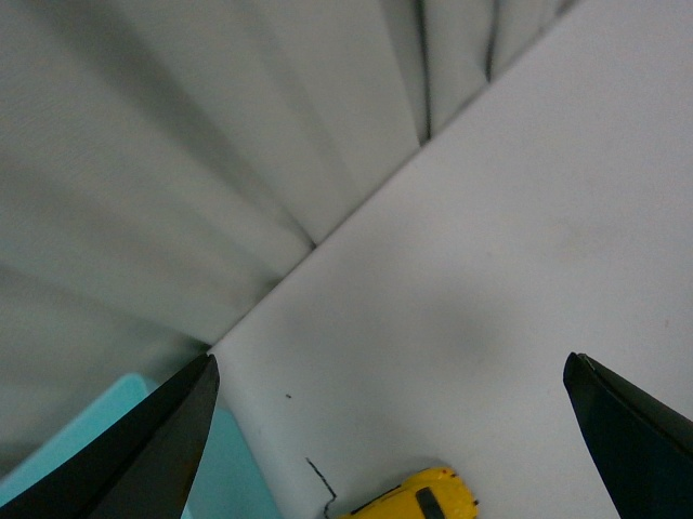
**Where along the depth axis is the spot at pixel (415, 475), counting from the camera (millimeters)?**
282 millimeters

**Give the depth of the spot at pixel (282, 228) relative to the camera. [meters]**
0.347 meters

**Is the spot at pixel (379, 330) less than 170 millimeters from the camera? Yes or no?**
no

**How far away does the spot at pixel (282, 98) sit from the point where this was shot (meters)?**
0.243 meters

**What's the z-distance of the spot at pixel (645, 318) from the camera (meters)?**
0.282 meters

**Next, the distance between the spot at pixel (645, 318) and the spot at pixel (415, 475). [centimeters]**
18.4 centimeters

